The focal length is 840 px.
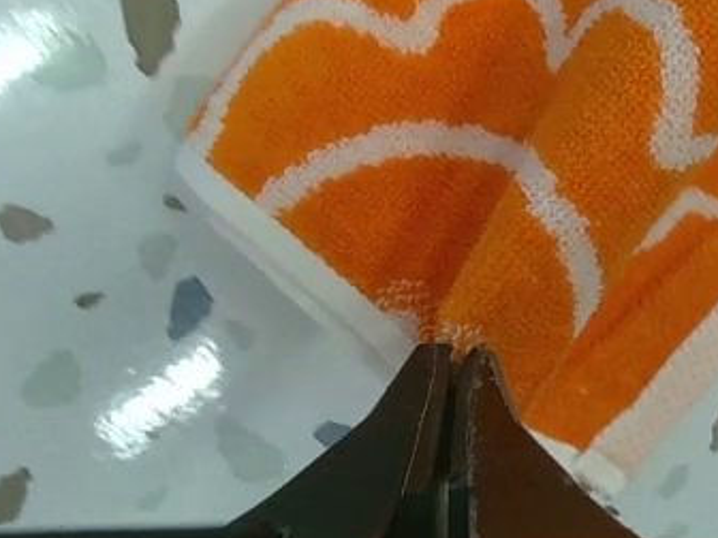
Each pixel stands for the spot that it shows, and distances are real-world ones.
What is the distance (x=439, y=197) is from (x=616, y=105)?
46 mm

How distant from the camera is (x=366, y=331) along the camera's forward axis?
6.74 inches

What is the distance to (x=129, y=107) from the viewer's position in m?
0.19

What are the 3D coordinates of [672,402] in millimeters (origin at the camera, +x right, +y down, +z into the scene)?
(85, 37, 220)

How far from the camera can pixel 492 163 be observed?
16.7cm

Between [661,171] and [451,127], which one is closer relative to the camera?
[661,171]

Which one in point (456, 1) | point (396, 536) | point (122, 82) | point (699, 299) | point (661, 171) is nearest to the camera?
point (396, 536)

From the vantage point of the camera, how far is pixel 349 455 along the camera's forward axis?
0.10m

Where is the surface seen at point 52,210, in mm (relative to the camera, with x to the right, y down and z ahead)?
(-67, -13, 197)

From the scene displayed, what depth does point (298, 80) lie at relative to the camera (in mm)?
163

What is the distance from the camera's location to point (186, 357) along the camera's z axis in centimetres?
21.0

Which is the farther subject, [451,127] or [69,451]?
[69,451]

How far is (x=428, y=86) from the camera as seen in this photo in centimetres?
16.5

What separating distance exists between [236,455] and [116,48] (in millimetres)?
102

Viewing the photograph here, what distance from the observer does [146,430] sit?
214mm

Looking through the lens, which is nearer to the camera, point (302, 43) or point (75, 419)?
point (302, 43)

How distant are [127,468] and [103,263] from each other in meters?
0.05

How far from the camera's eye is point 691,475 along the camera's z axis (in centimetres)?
23.6

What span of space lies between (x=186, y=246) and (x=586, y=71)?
105 mm

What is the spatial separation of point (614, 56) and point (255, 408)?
0.13 meters

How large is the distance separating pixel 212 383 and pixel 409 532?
0.471ft

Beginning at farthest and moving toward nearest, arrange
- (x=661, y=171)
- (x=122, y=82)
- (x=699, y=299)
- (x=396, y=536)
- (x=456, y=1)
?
(x=699, y=299) → (x=122, y=82) → (x=456, y=1) → (x=661, y=171) → (x=396, y=536)

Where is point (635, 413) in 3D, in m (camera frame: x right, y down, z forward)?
(0.074, 0.039, 0.217)
